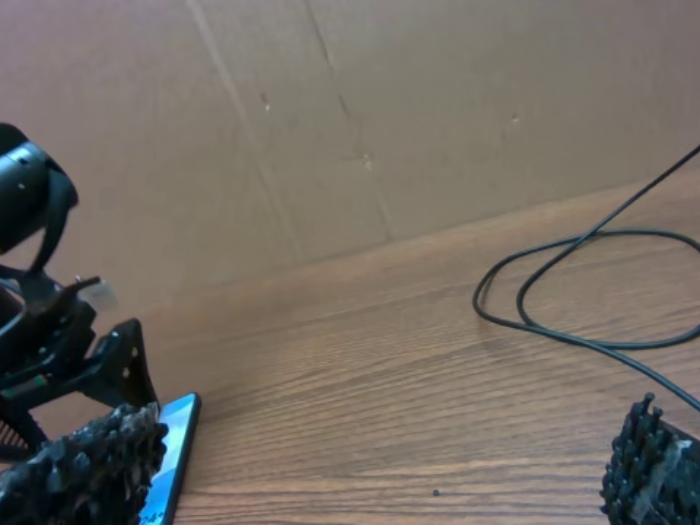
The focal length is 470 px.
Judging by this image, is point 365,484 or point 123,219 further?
point 123,219

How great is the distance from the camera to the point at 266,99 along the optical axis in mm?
613

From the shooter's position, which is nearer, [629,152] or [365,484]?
[365,484]

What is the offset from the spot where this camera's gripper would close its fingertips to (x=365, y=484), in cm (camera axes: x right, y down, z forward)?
(0.3, 11.4, 22.1)

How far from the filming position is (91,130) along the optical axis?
69.9cm

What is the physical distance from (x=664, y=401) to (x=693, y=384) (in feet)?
0.077

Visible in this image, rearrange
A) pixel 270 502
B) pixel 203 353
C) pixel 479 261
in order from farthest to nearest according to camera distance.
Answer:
1. pixel 203 353
2. pixel 479 261
3. pixel 270 502

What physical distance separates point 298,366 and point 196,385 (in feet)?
0.404

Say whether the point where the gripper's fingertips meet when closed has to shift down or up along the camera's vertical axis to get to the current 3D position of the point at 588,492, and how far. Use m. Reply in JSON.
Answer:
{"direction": "down", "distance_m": 0.093}

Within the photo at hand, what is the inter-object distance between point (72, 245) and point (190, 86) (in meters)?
0.364

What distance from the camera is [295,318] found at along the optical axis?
1.852ft

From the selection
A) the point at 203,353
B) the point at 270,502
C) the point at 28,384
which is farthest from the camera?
the point at 203,353

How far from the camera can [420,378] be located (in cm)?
38.6

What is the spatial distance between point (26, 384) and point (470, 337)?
1.050ft

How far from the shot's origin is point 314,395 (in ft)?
1.381

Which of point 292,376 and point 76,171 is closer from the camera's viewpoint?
point 292,376

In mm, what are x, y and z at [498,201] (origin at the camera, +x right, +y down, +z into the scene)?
(191, -78, 595)

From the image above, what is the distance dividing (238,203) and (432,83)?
0.319 meters

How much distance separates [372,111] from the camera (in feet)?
1.916

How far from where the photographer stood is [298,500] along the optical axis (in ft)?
1.075

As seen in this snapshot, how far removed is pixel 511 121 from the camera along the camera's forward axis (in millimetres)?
546

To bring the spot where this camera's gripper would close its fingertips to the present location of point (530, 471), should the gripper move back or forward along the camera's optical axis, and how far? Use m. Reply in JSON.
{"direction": "forward", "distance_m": 0.180}

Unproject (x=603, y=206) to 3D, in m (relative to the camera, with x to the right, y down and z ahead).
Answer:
(0.290, -0.064, 0.517)

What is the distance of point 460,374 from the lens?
1.219 feet

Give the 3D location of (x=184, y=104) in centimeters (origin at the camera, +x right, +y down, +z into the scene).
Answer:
(-21.7, -21.0, 64.5)

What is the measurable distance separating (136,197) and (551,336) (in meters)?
0.624

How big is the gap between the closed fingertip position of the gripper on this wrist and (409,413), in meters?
0.277
